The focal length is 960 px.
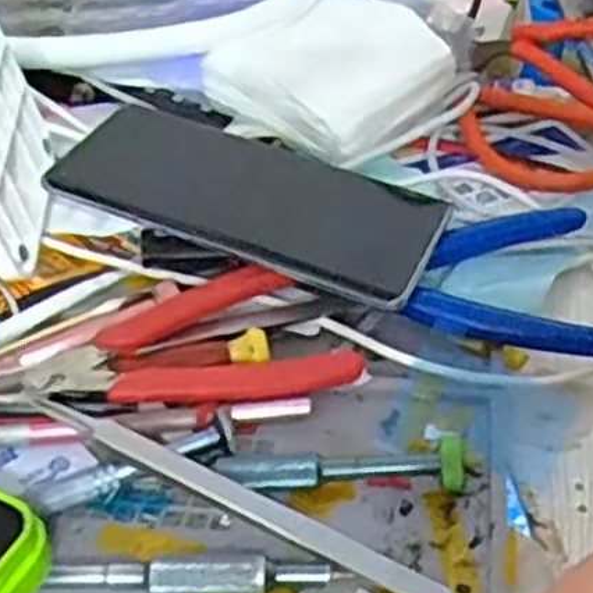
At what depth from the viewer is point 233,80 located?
17.86 inches

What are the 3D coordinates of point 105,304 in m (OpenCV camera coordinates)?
(-0.076, 0.003, 0.382)

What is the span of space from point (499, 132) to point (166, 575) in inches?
11.74

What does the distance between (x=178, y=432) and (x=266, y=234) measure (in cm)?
13.8

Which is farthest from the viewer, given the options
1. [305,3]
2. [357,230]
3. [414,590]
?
[305,3]

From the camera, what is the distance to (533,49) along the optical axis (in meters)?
0.484

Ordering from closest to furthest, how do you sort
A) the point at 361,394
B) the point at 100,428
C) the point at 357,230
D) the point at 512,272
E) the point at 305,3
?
the point at 100,428 < the point at 361,394 < the point at 512,272 < the point at 357,230 < the point at 305,3

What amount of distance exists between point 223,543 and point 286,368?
2.72 inches

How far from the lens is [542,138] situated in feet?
1.580

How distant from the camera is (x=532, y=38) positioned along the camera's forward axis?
0.486 meters

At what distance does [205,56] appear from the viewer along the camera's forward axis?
0.465 m

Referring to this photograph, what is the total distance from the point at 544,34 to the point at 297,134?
5.75 inches

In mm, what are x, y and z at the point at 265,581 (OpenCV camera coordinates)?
(-9, 84, 288)

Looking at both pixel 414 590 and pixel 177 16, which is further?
pixel 177 16

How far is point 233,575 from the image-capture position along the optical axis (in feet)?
0.949

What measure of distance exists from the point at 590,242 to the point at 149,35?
230mm

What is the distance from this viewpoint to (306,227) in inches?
17.47

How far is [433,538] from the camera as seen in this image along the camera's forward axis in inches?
11.94

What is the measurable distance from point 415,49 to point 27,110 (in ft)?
0.624

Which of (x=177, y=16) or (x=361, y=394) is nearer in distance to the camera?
(x=361, y=394)

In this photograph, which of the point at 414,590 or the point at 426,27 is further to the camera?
the point at 426,27

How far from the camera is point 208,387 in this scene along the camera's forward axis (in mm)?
342

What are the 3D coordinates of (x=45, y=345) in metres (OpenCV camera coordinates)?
(-0.094, 0.018, 0.364)
